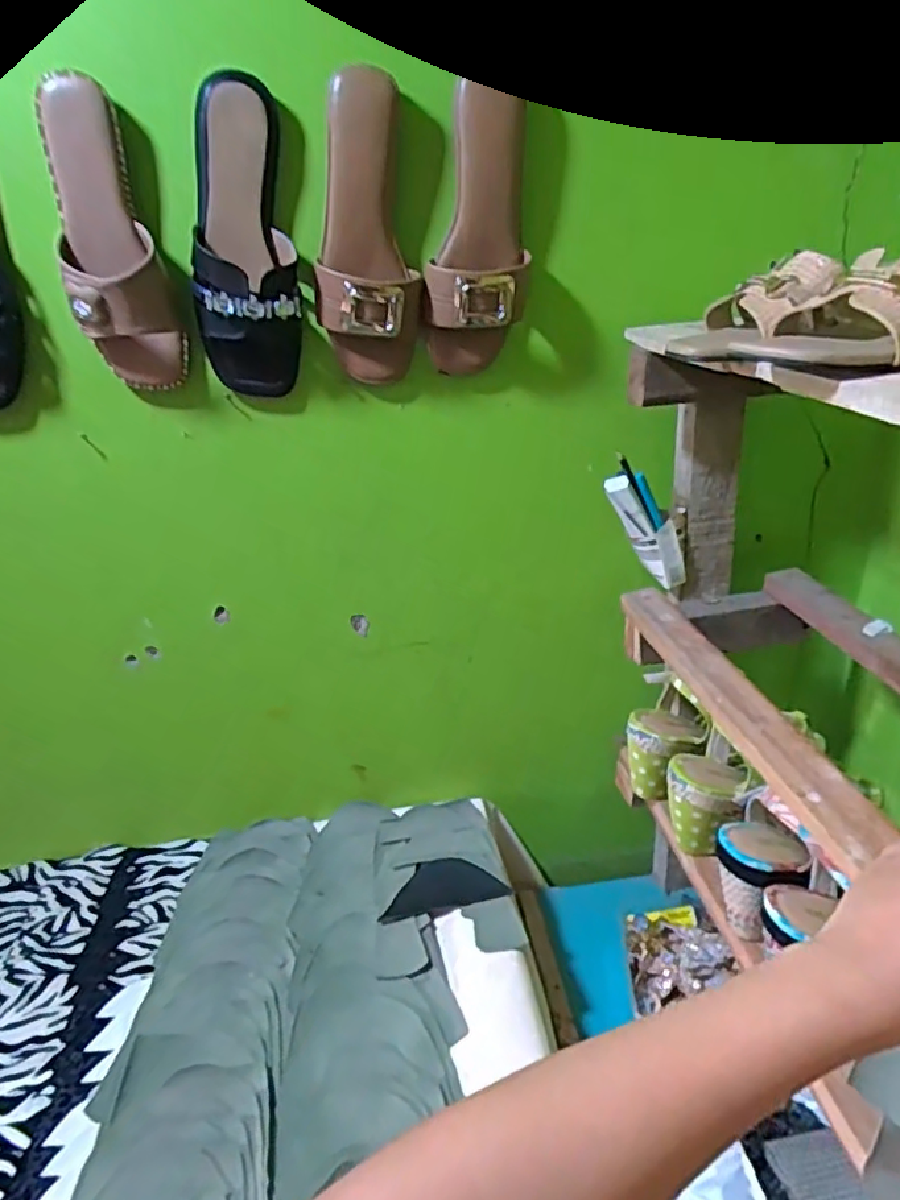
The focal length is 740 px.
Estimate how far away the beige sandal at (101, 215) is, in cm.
64.1
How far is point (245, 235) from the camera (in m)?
0.63
